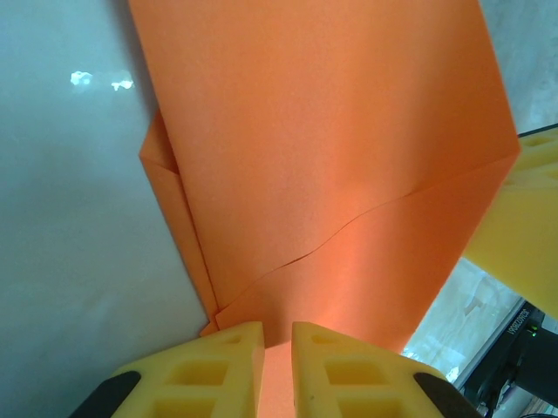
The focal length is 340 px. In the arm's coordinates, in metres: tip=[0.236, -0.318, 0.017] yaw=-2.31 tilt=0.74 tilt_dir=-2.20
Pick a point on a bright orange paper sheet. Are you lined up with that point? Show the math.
Bright orange paper sheet: at (334, 157)
Where the gripper would land, going straight down: (273, 334)
Offset right in the image ≈ 0.020 m
Offset up in the image ≈ 0.047 m
Image right, in the arm's axes = (cos(yaw), sin(yaw)) = (cos(-2.31), sin(-2.31)) = (-0.674, -0.739)
Image up, in the arm's axes = (-sin(yaw), cos(yaw)) = (0.739, -0.674)
Move = offset right × image right + offset up × image up = 0.020 × (-0.674, -0.739) + 0.047 × (0.739, -0.674) = (0.021, -0.046) m
New position = tip + move = (0.236, -0.318) + (0.021, -0.046) = (0.257, -0.364) m
Distance to move = √(0.021² + (-0.046)²) = 0.051 m
Lined up (within 0.02 m)? 0.051 ≥ 0.02, so no
